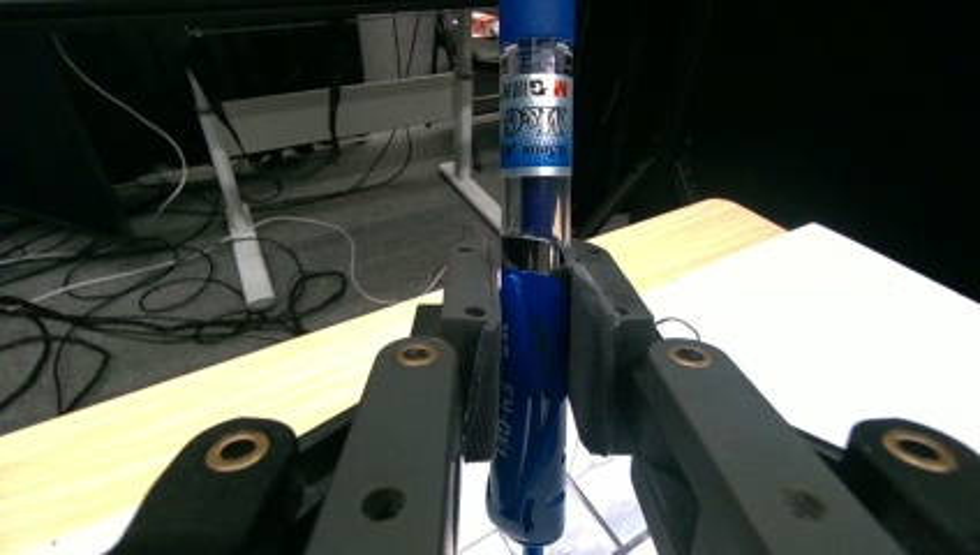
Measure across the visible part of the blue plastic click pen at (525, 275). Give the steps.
True size ~ 1.2 cm
Endpoints: (503, 275), (565, 276)
Size in the image = sqrt((565 - 503)**2 + (276 - 275)**2) = 62 px
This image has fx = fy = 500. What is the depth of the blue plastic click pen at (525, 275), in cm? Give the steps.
Depth = focal length * true size / size in the image = 500 * 1.2 / 62 = 9.7 cm
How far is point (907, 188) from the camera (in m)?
0.805
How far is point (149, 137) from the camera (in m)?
1.443
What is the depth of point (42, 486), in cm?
26.7
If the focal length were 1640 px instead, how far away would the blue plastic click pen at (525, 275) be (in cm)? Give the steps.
Depth = focal length * true size / size in the image = 1640 * 1.2 / 62 = 31.7 cm
